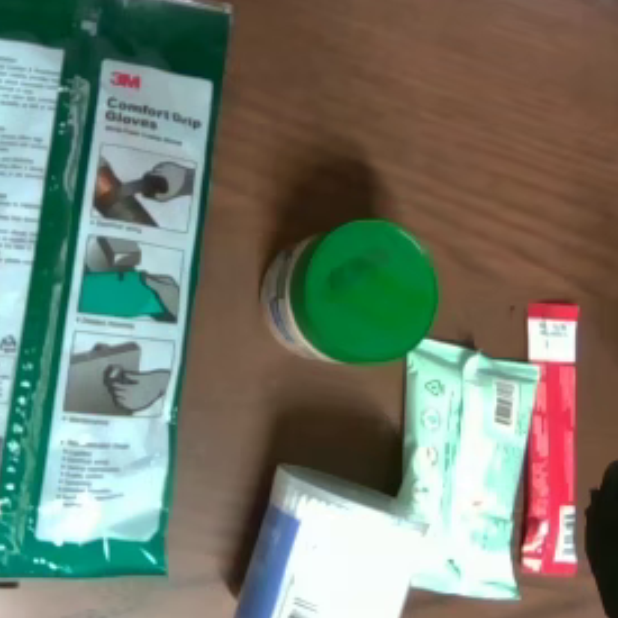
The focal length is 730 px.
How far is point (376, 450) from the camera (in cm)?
41.0
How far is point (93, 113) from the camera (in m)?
0.376
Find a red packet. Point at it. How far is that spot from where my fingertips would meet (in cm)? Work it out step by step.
Where the fingertips would meet: pixel (274, 499), depth ≈ 9.5 cm
Red packet: pixel (549, 544), depth ≈ 41.9 cm
Ahead = object depth − fingertip depth = 41.9 − 9.5 = 32.4 cm
Right of the fingertips ≈ 15.5 cm
Down from the fingertips ≈ 14.2 cm
Distance = √(ahead² + right² + down²) = √(32.4² + 15.5² + 14.2²) = 38.6 cm
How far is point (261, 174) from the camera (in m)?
0.411
